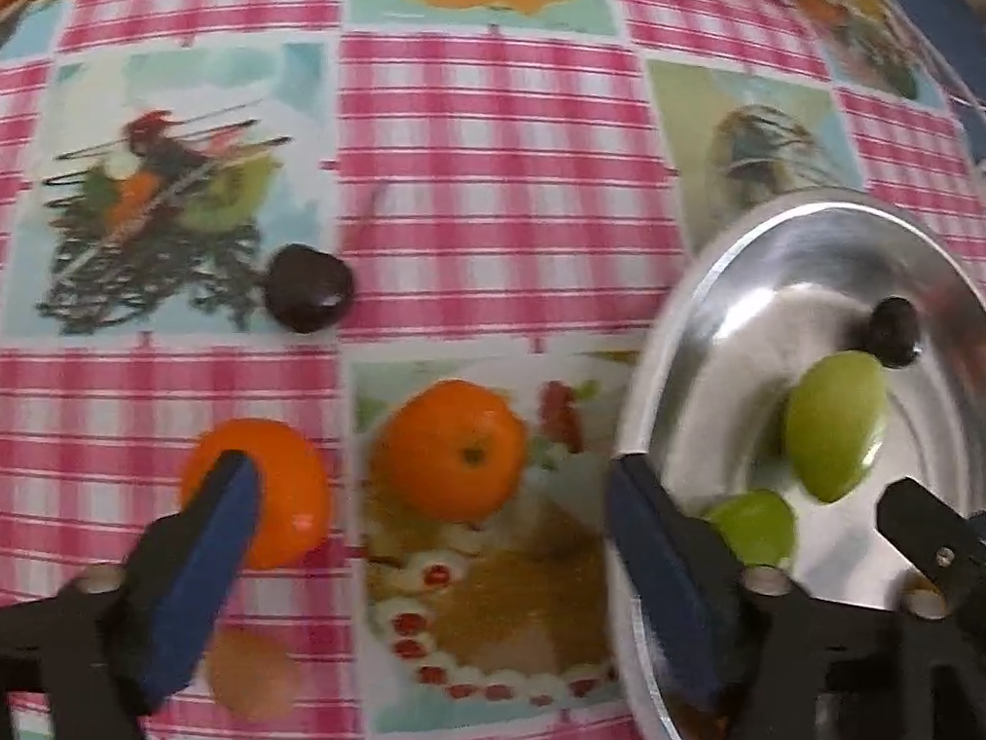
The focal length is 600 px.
I'm curious how wide the orange @ (452, 450) is. (Unit: inches) Answer in a sentence.
Measured across, the orange @ (452, 450) comes to 1.5 in.

Looking at the dark cherry @ (310, 287), how wide is it in inches? Answer in a sentence.
The span of the dark cherry @ (310, 287) from edge to edge is 1.1 in.

What depth would a depth sensor at the camera report for the steel bowl in inches? Answer in a sentence.
The distance between the lens and the steel bowl is 7.9 in.

